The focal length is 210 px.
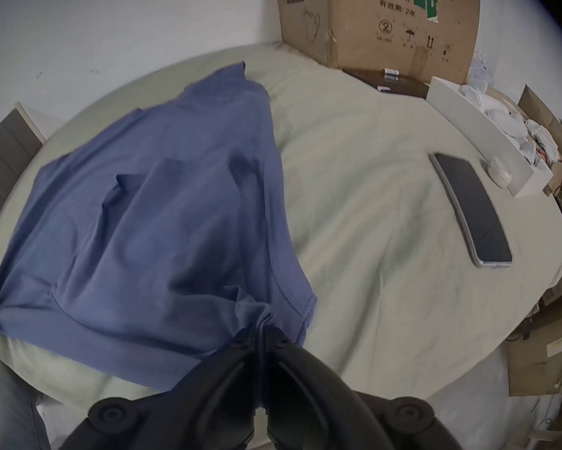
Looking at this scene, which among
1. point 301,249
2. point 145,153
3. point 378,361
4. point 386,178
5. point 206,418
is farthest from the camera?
point 145,153

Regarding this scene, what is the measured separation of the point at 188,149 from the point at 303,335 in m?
0.238

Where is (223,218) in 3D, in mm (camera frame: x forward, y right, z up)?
(160, -46, 5)

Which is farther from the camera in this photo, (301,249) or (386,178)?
(386,178)

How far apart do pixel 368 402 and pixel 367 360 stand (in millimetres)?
72

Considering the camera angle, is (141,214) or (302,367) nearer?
(302,367)

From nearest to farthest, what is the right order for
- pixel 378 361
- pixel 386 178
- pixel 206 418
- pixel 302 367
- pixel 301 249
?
pixel 206 418, pixel 302 367, pixel 378 361, pixel 301 249, pixel 386 178

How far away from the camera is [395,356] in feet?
0.358

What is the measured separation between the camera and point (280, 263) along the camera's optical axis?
0.462ft

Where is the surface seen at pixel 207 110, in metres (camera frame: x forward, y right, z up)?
(0.278, -0.107, 0.180)

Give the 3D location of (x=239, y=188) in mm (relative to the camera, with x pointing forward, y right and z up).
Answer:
(181, -37, 33)

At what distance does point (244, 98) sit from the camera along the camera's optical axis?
279 mm

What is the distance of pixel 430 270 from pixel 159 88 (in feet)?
2.320

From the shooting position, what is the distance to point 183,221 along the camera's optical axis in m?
0.161

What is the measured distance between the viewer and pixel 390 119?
0.890ft

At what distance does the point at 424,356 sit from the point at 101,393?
0.260 meters

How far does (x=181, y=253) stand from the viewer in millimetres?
144

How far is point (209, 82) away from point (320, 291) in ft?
1.323

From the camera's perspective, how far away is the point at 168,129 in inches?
10.44

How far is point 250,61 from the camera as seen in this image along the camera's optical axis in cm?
49.1

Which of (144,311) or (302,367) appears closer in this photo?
(302,367)

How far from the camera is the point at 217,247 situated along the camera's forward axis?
0.485 feet

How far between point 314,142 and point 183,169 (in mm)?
152
